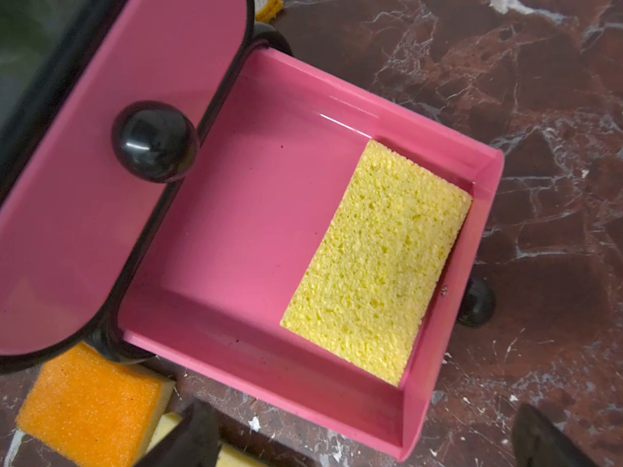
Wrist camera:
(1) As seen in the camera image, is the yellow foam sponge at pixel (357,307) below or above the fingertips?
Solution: above
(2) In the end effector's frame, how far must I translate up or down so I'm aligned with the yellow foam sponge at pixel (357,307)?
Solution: down by 3.9 centimetres
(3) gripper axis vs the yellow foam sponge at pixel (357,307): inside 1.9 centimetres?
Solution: no
